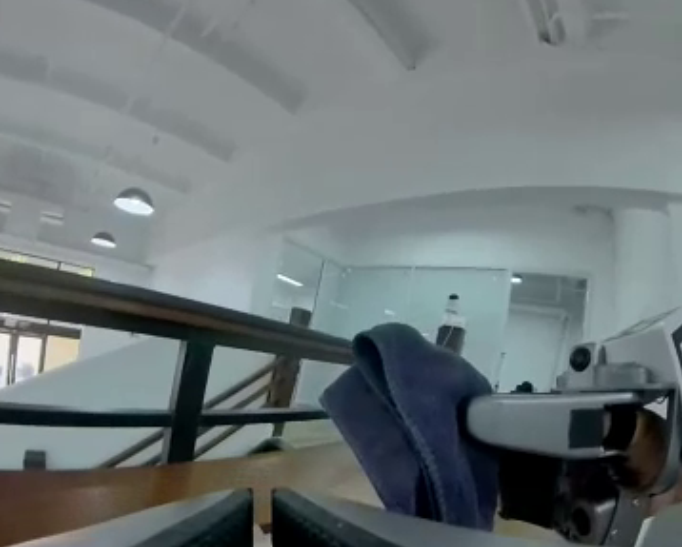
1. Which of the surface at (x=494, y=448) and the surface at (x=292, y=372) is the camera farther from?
The surface at (x=292, y=372)
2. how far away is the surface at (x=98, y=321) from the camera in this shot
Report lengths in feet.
1.1 feet
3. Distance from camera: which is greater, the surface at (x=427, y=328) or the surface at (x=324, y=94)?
The surface at (x=427, y=328)
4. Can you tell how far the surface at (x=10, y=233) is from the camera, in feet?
12.7 feet
